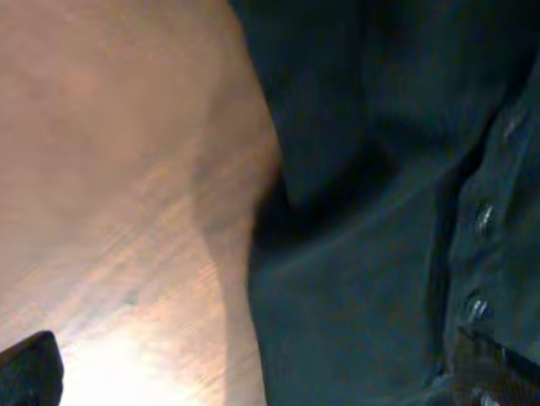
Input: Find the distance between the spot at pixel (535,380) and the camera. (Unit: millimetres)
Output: It's roughly 68 mm from the lens.
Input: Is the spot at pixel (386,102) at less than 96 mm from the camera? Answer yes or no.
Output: No
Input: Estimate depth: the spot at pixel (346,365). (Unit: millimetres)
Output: 200 mm.
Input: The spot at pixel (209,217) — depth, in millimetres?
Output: Depth: 175 mm.
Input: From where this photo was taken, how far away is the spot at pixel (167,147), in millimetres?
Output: Maybe 162 mm.
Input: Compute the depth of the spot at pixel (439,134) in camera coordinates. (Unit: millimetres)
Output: The spot at pixel (439,134) sits about 174 mm away.
